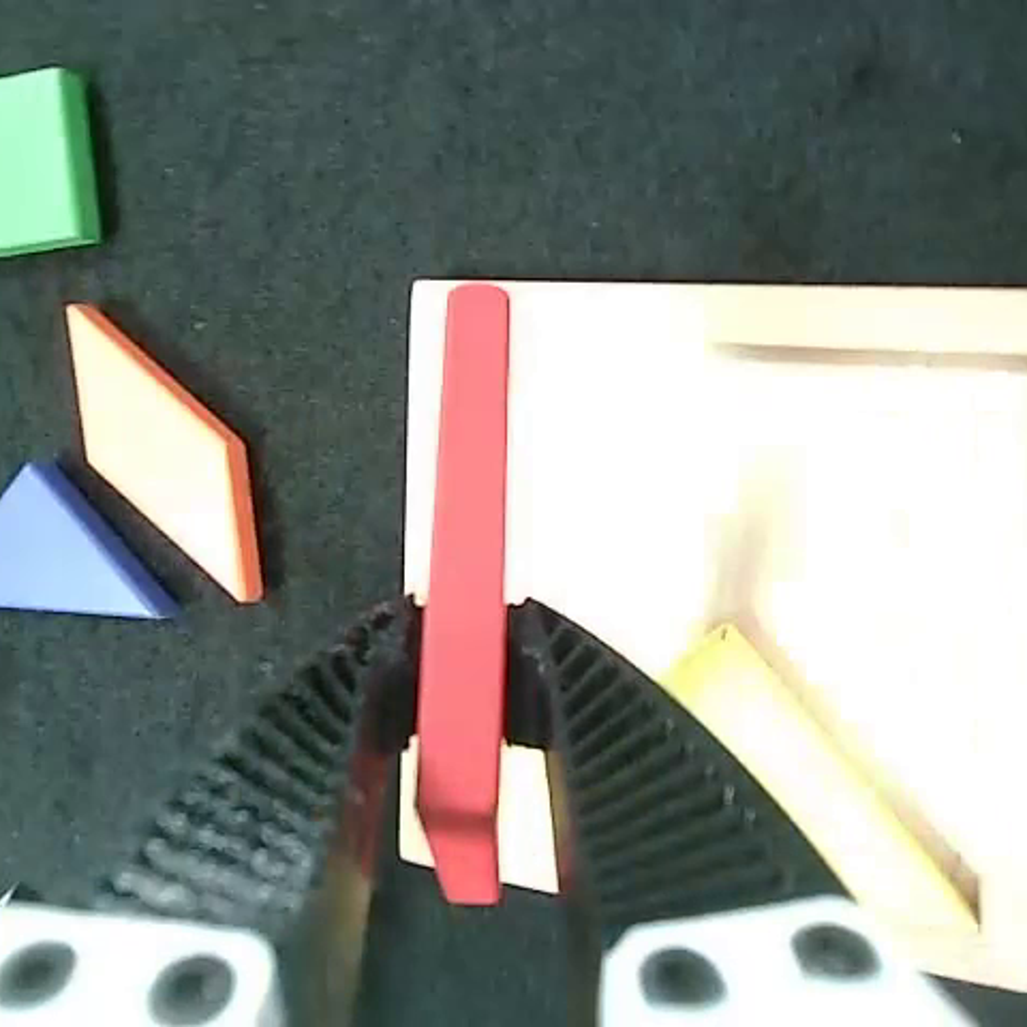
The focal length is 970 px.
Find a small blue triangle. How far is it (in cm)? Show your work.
Pixel: (46, 555)
Edges: (52, 609), (62, 475)
Span in the image = √((62 − 52)² + (609 − 475)²) = 134 px
Physical span ≈ 3.1 cm
Distance = focal length × physical span ÷ span in the image = 970 × 3.1 ÷ 134 = 22.4 cm
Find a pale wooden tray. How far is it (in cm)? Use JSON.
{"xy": [844, 471], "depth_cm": 17.3}
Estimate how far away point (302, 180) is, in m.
0.204
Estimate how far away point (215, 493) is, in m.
0.210
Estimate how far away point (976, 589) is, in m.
0.168
